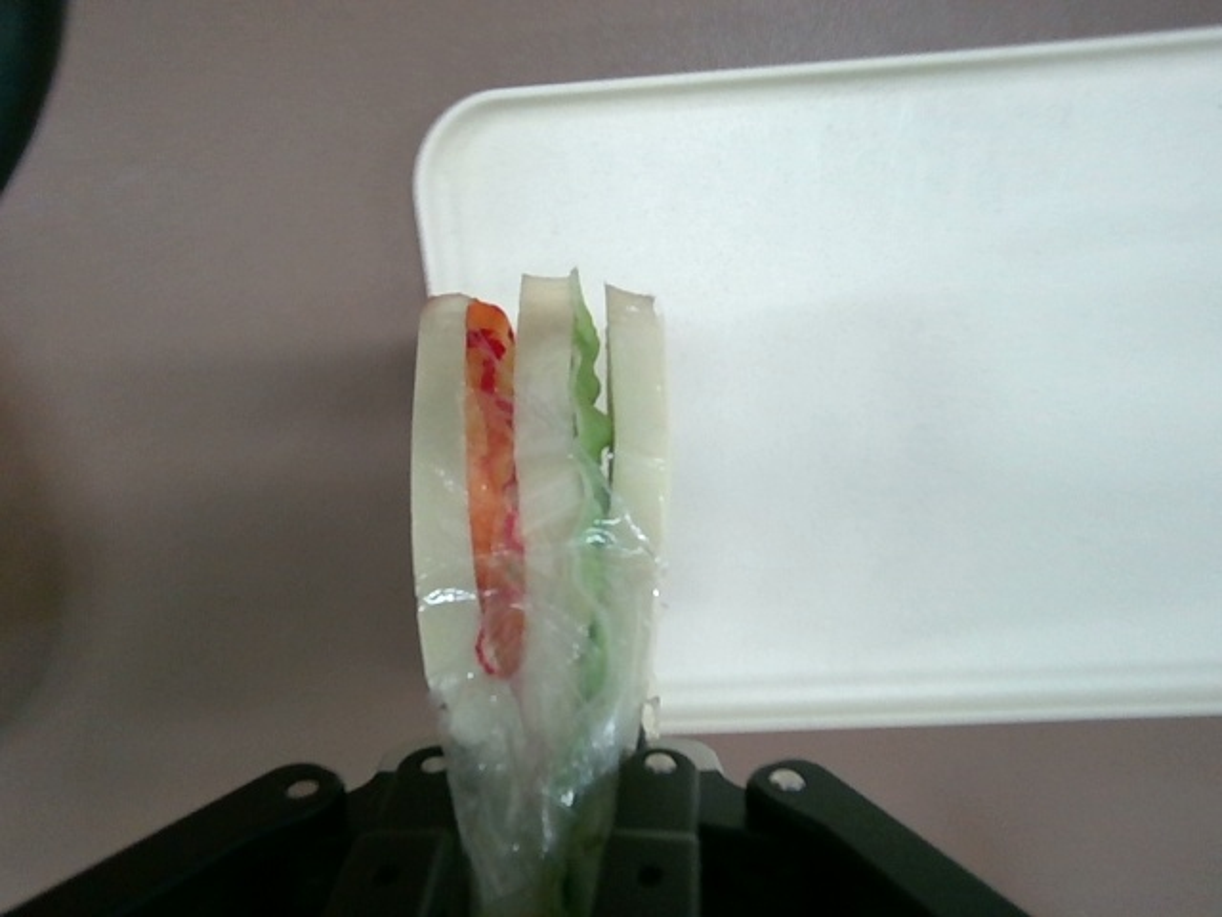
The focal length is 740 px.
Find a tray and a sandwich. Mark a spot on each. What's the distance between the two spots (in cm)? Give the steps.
Tray: pixel (896, 383), depth ≈ 29.2 cm
Sandwich: pixel (545, 554), depth ≈ 13.7 cm
Difference across the image ≈ 13.3 cm
Depth difference = 29.2 - 13.7 = 15.5 cm
Distance = sqrt(difference across the image^2 + depth difference^2) = sqrt(13.3^2 + 15.5^2) = 20.4 cm
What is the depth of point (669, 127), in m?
0.27
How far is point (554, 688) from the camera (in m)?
0.13
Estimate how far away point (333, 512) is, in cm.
32.2
